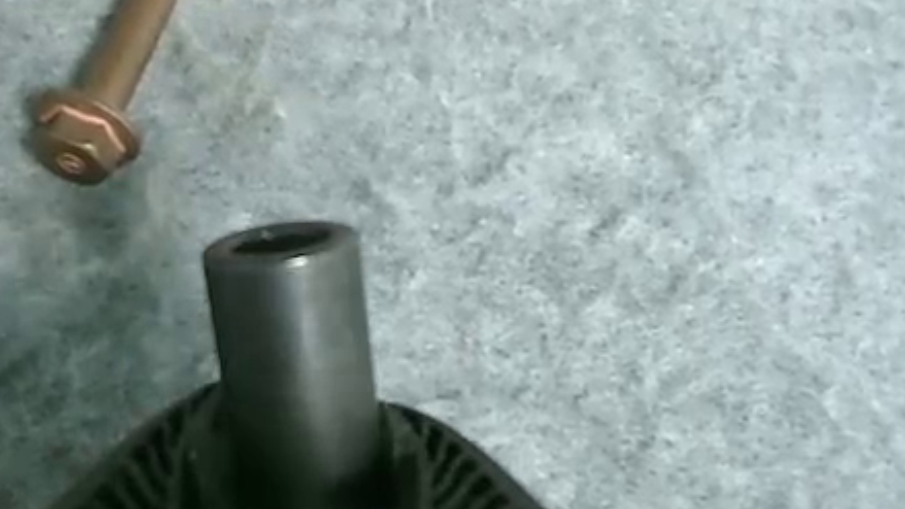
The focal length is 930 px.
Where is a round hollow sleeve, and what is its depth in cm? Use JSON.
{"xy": [289, 347], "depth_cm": 11.0}
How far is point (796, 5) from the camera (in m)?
0.24
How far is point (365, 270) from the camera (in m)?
0.18
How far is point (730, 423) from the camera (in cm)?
18.8
